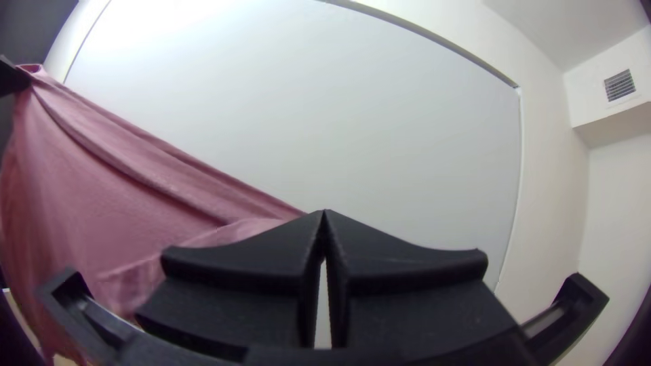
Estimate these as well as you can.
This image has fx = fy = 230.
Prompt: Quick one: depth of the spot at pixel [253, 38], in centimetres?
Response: About 43.6 cm from the camera.

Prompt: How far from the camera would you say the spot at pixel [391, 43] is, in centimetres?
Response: Around 47.4 cm.

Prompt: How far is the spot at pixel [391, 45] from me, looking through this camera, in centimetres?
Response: Around 47.3 cm.

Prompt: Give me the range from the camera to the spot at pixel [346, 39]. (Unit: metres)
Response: Roughly 0.461 m.

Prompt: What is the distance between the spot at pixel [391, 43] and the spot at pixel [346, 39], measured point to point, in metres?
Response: Straight line: 0.107 m.

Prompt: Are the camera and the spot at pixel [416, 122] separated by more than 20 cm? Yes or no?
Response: Yes.

